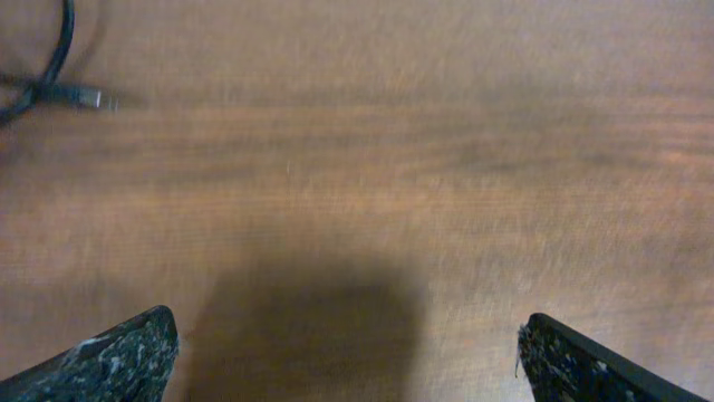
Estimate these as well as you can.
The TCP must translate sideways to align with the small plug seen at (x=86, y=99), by 10.0 centimeters to the left.
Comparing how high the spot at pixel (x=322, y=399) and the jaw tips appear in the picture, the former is lower.
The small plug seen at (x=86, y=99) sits 13.3 centimeters from the camera.
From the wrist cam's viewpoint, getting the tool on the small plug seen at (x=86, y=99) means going up.
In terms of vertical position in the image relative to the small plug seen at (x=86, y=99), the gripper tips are further down.
